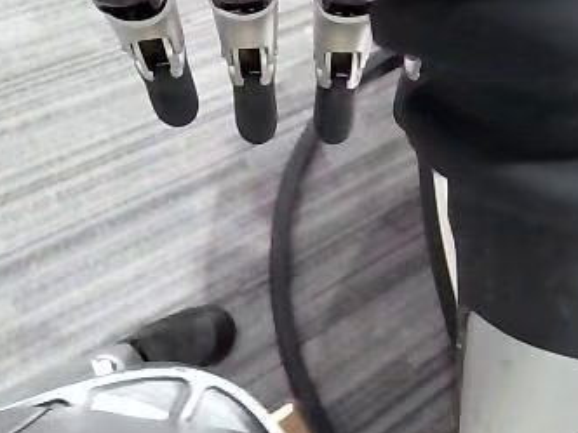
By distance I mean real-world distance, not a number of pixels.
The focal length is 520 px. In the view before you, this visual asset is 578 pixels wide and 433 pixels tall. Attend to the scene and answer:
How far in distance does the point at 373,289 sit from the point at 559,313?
0.573 m

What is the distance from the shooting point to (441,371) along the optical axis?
0.628 m

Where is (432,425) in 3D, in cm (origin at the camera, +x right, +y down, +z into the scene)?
(17.3, 25.2, 60.6)

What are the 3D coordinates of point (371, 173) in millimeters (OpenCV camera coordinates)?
(106, -54, 675)

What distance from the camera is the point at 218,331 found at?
565 mm

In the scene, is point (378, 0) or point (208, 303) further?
point (208, 303)

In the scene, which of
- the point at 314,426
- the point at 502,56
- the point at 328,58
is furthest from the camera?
the point at 314,426

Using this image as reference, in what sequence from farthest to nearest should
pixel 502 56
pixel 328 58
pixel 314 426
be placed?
pixel 314 426 > pixel 328 58 > pixel 502 56

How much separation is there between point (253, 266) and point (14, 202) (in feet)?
0.851

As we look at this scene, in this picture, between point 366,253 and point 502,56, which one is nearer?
point 502,56

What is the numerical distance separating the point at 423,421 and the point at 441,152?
0.609m

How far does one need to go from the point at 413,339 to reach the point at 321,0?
54.8 cm

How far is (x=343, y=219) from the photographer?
649mm

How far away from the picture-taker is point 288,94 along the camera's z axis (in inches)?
26.73

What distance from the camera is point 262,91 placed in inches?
7.34

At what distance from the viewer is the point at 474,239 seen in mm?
75

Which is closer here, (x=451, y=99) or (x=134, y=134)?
(x=451, y=99)

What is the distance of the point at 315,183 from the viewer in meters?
0.652

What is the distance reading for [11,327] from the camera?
0.535m

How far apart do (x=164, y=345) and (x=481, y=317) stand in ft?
1.635

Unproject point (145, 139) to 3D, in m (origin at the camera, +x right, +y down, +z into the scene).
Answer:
(-0.164, -0.086, 0.617)

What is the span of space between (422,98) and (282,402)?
55.0 centimetres

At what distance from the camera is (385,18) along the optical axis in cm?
7.1
